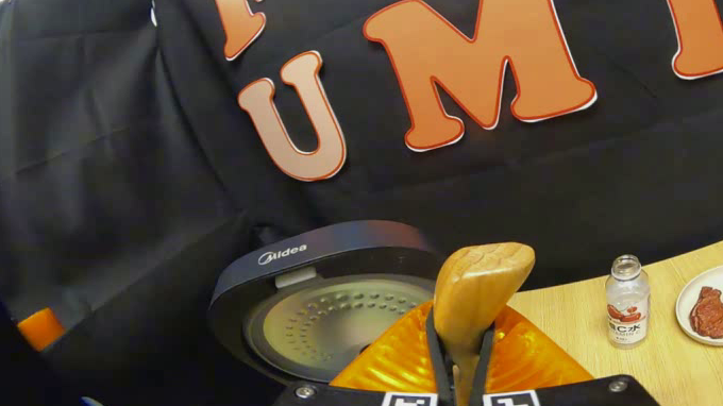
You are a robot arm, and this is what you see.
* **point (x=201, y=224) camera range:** 90.3 centimeters
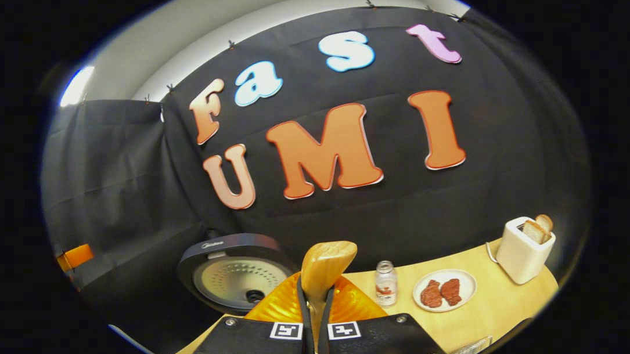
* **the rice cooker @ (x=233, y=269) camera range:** 25.9 centimeters
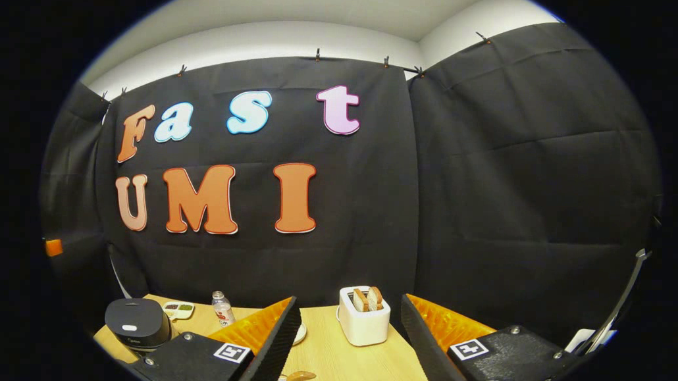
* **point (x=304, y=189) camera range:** 83.3 centimeters
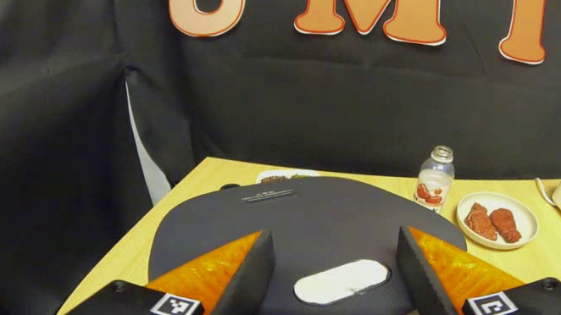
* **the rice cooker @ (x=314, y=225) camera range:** 19.1 centimeters
